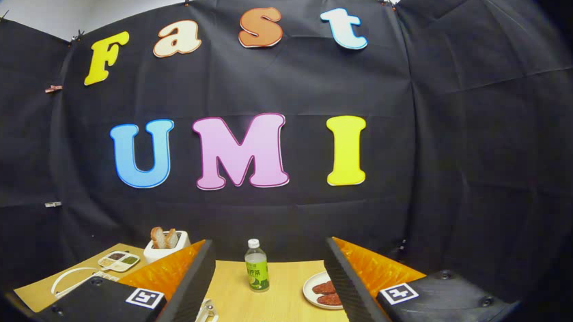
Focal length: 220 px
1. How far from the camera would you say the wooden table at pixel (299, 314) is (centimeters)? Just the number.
44.5
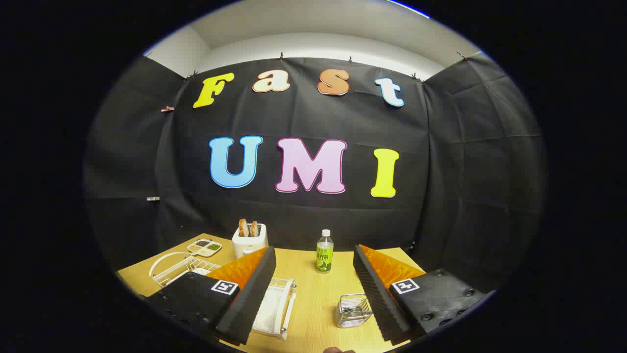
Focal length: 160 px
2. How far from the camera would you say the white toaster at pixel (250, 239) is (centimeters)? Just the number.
48.6
